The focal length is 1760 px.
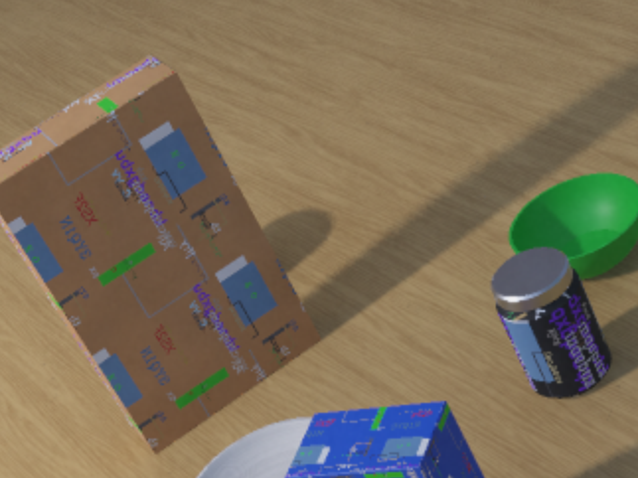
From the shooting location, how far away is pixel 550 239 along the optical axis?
154.2cm

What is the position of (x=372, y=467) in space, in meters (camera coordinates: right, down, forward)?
(0.034, 0.149, 1.148)

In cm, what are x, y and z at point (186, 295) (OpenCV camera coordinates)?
(-11.2, 4.8, 151.4)

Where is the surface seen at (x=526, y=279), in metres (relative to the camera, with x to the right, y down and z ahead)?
(0.158, 0.030, 1.340)

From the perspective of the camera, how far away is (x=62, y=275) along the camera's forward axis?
1459 millimetres

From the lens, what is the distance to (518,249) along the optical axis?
1.508 meters

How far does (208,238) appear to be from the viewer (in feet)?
4.939

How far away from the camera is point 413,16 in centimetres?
204.2

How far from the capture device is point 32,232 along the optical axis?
143.5 cm

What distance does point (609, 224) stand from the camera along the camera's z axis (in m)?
1.533

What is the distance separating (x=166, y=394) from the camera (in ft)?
5.042

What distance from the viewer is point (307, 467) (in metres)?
1.177
